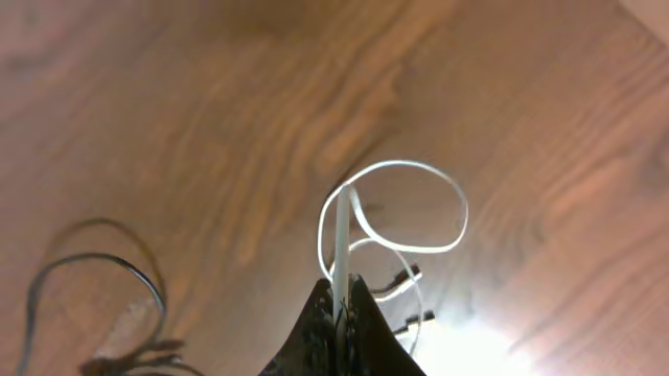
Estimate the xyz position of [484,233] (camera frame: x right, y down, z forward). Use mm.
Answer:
(134, 41, 296)

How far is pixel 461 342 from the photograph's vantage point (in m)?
0.300

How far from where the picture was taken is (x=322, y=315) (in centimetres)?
7.4

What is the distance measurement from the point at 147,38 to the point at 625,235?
0.455 m

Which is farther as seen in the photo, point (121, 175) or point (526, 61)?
point (121, 175)

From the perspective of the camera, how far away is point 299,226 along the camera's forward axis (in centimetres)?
30.4

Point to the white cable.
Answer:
[322,232]

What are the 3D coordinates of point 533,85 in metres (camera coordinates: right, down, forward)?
(0.173, -0.087, 0.288)

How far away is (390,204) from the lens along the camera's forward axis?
299 mm

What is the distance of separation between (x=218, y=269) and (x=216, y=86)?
16.6 centimetres

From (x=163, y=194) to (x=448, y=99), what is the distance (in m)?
0.269

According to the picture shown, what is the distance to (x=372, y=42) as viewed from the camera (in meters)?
0.294

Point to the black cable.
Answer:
(154, 290)

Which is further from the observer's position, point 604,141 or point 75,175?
point 75,175

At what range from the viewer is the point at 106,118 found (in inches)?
12.14

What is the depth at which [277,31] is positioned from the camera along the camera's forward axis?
298mm

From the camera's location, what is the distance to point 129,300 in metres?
0.315

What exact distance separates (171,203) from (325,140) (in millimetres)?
152
